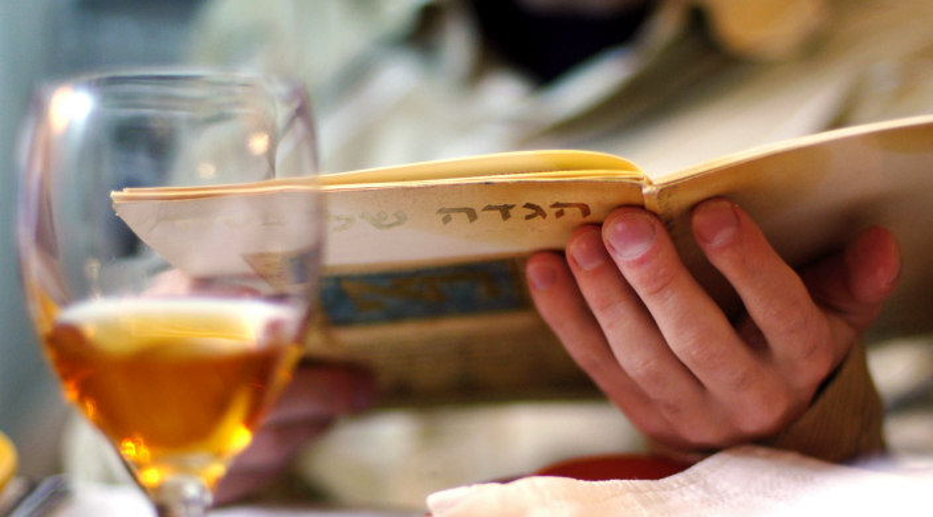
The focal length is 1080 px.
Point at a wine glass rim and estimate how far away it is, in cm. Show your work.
Location: (170, 77)
Edge pixels: (40, 85), (297, 80)
Span in pixels = √((297 − 40)² + (85 − 80)²) = 257 px
Physical span ≈ 6.3 cm
Depth = focal length × physical span / span in pixels = 1080 × 6.3 / 257 = 26.5 cm
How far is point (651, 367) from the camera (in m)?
0.331
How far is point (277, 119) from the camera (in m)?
0.266
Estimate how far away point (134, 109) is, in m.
0.261
